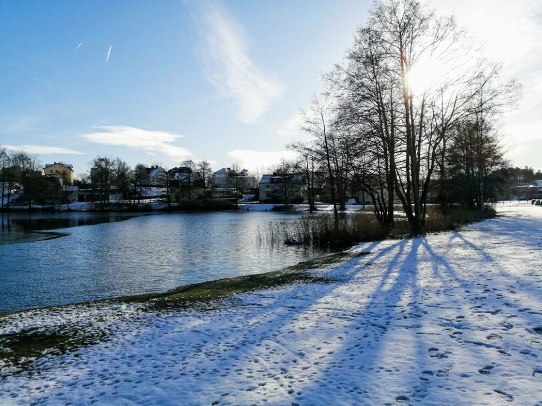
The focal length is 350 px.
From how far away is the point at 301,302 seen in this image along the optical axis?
24.2 feet

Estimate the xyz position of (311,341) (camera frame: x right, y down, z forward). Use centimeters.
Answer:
(60, 204, 517)

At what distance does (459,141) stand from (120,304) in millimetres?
19281

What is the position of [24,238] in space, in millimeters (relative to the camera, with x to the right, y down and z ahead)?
(-18179, 2615, 25969)

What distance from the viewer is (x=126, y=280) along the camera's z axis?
41.1 ft

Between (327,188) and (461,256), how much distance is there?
72.9 feet

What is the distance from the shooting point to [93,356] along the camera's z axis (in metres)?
5.06

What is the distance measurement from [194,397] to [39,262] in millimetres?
15585

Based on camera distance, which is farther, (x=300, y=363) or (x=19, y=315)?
(x=19, y=315)

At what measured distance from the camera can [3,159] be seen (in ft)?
223

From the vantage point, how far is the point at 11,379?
14.7 feet

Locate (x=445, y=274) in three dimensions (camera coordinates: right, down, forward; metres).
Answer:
(4.45, 1.83, 8.98)

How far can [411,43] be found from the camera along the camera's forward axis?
18125 mm

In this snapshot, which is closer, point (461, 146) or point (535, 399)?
point (535, 399)

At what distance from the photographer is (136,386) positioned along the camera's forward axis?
13.6 ft

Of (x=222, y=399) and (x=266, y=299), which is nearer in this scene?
(x=222, y=399)

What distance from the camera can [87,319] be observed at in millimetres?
7027

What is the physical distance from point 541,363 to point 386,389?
1912mm

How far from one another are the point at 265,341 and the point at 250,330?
60 cm

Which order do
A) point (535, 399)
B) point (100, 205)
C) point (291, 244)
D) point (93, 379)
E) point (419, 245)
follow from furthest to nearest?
1. point (100, 205)
2. point (291, 244)
3. point (419, 245)
4. point (93, 379)
5. point (535, 399)

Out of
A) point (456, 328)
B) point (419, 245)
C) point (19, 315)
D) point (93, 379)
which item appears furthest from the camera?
point (419, 245)

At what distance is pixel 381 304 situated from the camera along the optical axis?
6863mm

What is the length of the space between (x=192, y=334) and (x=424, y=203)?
63.1ft
